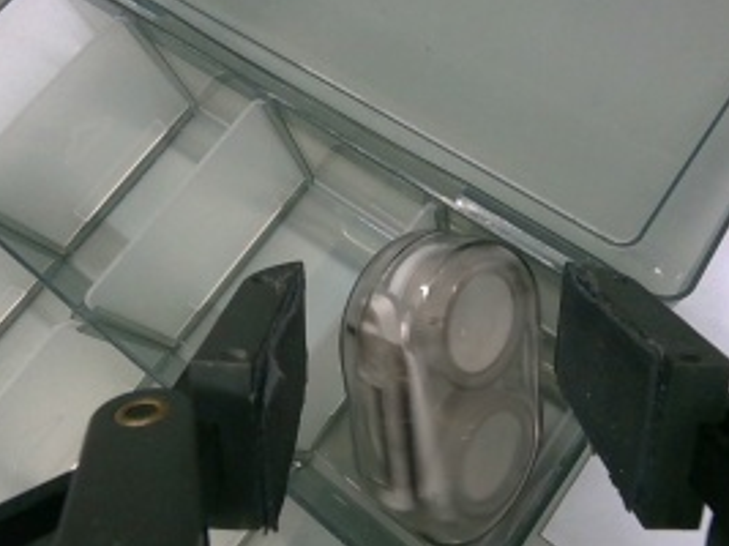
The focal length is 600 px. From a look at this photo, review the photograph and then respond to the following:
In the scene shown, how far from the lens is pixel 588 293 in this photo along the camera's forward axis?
0.085m

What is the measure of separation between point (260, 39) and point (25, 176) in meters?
0.075

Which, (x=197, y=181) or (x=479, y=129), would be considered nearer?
(x=197, y=181)

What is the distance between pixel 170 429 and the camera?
0.202 ft

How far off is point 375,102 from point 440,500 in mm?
115

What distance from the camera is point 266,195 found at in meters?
0.161

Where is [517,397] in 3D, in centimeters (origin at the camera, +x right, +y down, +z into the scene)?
(2.2, 1.8, 8.4)

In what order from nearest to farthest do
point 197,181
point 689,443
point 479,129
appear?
point 689,443 < point 197,181 < point 479,129

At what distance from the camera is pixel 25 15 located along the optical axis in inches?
6.92

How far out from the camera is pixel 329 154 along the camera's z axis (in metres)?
0.167

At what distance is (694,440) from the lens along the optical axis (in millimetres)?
69

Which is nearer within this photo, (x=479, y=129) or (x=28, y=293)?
(x=479, y=129)

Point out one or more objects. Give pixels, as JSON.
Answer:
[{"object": "small clear case", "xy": [449, 397]}]

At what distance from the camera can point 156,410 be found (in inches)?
2.57

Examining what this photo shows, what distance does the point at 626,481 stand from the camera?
7.5 cm

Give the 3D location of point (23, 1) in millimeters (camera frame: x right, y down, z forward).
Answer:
(-99, -79, 174)

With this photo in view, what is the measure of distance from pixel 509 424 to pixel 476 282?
0.021 metres

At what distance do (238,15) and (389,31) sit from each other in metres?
0.046
